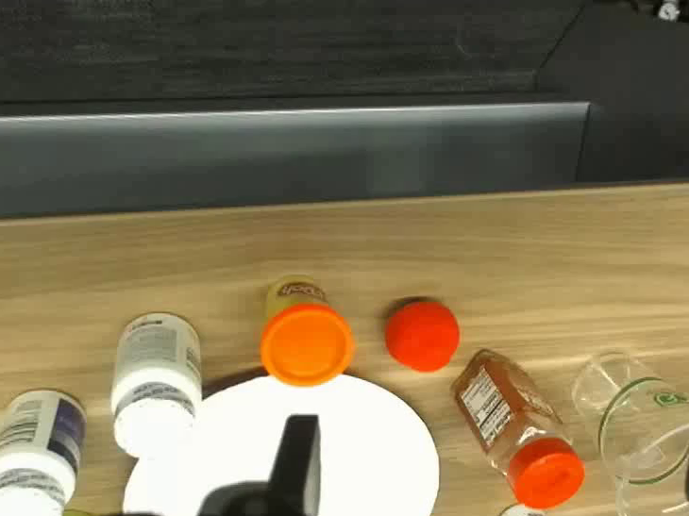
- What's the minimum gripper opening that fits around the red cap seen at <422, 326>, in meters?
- It measures about 0.045 m.
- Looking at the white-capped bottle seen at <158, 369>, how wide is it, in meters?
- Just about 0.043 m.
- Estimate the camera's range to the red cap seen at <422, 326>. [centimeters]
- Around 41.1 cm.
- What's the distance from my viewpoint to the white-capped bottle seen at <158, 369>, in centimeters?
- About 35.6 cm.
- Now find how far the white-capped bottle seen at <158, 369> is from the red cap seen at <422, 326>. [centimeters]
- Roughly 15.2 cm in a straight line.
